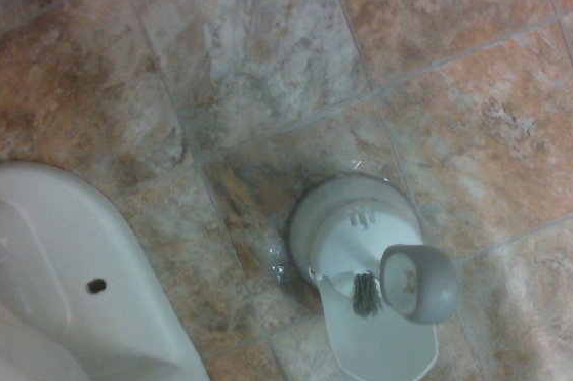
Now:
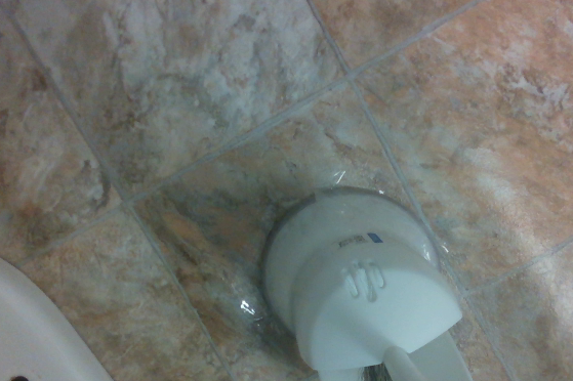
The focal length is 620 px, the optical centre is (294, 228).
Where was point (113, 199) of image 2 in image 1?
[188, 158]
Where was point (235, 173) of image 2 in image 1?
[279, 151]
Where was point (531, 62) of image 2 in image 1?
[509, 99]
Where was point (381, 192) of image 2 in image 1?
[386, 179]
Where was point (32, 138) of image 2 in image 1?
[137, 106]
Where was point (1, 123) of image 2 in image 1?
[119, 91]
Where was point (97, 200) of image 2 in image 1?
[176, 158]
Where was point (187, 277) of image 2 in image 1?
[232, 223]
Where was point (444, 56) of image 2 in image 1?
[445, 85]
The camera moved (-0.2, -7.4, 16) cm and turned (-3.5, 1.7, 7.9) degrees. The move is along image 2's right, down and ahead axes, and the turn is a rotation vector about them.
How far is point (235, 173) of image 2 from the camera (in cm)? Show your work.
Same point in image 1: (279, 151)
Lens distortion: small
With the camera's turn undone = (279, 151) rotated by (3.5, -1.7, -7.9) degrees = (247, 116)
Shift in y = 116 - 173 = -57 px
Pixels from centre = 116 - 228 = -112 px
Depth = (focal length · move down - pixels from centre · move ahead) / shift = (620 · (-7.4) - (-112) · 16) / (-57) = (-4588 - (-1792)) / (-57) = -2796 / (-57) = 49.1 cm
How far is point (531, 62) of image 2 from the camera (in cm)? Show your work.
Same point in image 1: (509, 99)
Lens distortion: small
With the camera's turn undone = (509, 99) rotated by (3.5, -1.7, -7.9) degrees = (469, 33)
Shift in x = 469 - 531 = -62 px
Pixels from centre = 469 - 294 = 175 px
Depth = (focal length · move right - pixels from centre · move ahead) / shift = (620 · (-0.2) - 175 · 16) / (-62) = (-124 - 2800) / (-62) = -2924 / (-62) = 47.2 cm
